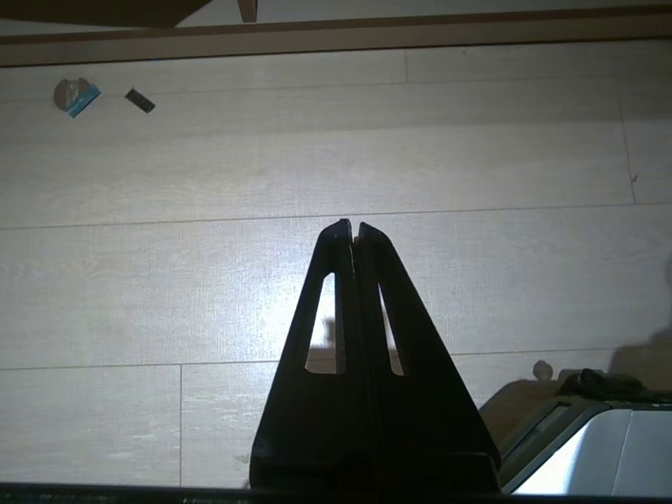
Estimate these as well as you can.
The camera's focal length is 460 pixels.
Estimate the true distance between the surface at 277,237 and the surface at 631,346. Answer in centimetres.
50.6

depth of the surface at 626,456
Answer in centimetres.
36.4

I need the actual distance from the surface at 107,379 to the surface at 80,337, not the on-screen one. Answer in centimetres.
6.9

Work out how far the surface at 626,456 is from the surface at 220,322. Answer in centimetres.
46.7

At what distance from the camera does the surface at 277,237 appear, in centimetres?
63.9

